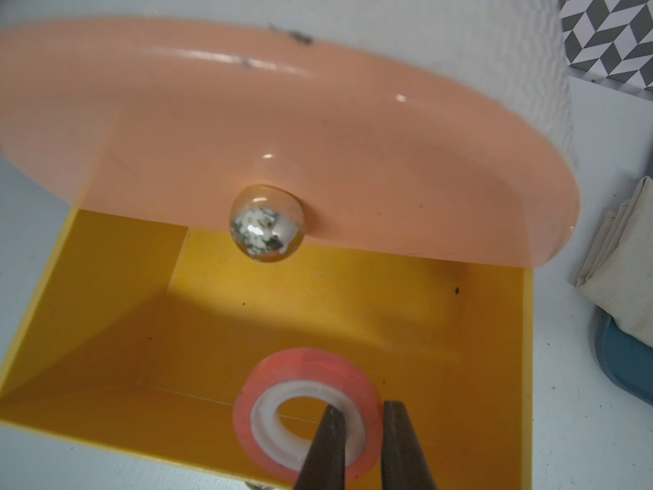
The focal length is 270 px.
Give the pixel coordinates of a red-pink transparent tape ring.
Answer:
(305, 373)

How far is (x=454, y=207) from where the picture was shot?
7.1 centimetres

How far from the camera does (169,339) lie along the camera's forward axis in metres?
0.218

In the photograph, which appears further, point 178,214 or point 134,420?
point 134,420

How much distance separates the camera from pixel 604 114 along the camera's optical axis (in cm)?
33.9

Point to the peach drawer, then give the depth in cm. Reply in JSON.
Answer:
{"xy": [317, 127], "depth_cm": 5.5}

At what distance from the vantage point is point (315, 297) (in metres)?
0.222

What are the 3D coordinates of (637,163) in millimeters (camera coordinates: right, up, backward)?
(378, 93, -314)

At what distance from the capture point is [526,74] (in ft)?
0.195

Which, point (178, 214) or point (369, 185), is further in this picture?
point (178, 214)

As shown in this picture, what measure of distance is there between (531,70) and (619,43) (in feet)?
1.425

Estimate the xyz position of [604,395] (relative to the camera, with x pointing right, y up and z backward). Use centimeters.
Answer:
(26.8, -13.5, -24.4)

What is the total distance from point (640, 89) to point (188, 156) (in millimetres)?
537

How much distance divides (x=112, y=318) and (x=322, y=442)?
6.50 inches

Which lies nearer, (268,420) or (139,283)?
(268,420)

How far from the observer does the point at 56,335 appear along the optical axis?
0.457 feet

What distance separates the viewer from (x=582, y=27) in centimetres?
31.6

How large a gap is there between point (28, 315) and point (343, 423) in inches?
5.72

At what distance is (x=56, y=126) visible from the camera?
6.7 centimetres
